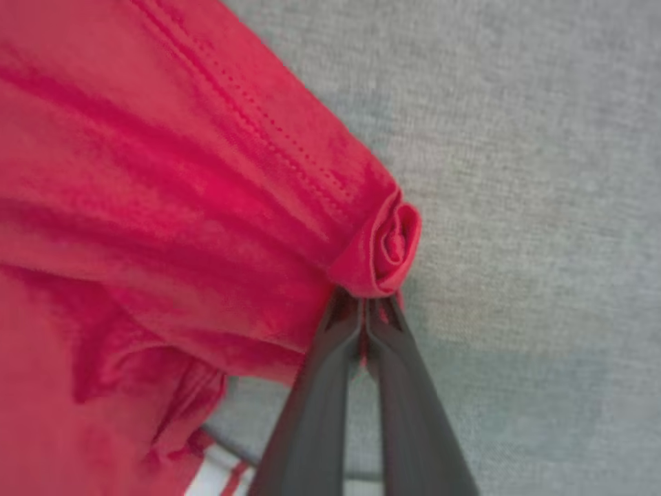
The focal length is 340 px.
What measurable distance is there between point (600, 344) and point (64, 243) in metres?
0.16

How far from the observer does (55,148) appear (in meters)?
0.09

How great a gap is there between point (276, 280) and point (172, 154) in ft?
0.14

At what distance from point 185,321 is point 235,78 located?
0.07 meters

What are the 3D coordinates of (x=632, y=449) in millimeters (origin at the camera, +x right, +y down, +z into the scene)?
(103, 69, 107)

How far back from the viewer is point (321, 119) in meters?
0.09

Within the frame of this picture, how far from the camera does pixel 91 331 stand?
0.10 metres

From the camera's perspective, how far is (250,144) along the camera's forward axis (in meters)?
0.09

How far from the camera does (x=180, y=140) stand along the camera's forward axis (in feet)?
0.29

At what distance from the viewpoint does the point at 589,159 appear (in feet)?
0.28

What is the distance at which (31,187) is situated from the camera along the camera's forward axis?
0.09 meters

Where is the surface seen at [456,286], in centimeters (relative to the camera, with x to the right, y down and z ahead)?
(3.6, 1.1, 9.4)

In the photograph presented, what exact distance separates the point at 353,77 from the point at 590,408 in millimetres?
123

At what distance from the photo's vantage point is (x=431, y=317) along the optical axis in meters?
0.10

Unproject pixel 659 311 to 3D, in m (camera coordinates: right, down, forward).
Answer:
(0.099, 0.019, 0.094)

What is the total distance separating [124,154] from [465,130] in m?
0.09

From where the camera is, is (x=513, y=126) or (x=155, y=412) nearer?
(x=513, y=126)

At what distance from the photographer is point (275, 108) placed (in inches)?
3.37

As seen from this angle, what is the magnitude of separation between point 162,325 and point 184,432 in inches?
1.48

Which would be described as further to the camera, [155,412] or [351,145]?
[155,412]
